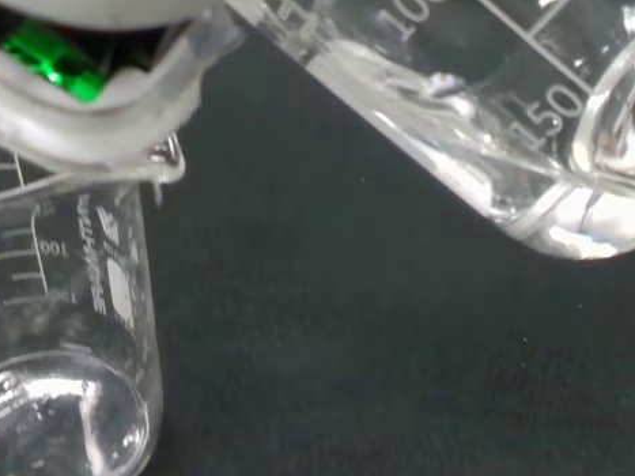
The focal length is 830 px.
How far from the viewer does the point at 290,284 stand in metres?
0.26

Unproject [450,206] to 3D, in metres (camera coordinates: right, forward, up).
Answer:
(0.048, 0.298, 0.011)

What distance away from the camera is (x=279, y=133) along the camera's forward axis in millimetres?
326

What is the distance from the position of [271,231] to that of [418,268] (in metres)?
0.05

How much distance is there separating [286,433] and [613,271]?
12.7cm

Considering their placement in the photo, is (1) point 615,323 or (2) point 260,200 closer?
(1) point 615,323

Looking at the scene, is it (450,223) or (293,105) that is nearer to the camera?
(450,223)

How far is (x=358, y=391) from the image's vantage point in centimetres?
23.2

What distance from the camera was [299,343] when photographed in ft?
0.80

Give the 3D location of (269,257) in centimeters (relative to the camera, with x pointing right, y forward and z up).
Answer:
(-1.6, 27.1, -0.6)

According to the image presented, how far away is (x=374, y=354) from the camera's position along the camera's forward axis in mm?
242

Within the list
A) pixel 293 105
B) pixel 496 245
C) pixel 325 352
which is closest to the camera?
pixel 325 352

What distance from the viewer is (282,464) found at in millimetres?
212

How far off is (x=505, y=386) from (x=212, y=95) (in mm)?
176

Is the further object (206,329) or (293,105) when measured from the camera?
(293,105)

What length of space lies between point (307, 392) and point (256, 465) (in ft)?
0.09

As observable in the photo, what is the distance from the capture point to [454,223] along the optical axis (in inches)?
11.43

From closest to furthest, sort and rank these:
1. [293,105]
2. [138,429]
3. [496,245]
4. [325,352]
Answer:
[138,429], [325,352], [496,245], [293,105]

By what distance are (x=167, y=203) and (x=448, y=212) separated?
99 mm

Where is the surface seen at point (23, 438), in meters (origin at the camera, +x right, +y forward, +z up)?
(-0.074, 0.210, -0.050)

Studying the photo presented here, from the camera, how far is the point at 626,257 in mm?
282

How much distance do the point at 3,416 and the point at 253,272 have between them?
86 mm

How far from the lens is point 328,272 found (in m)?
0.27
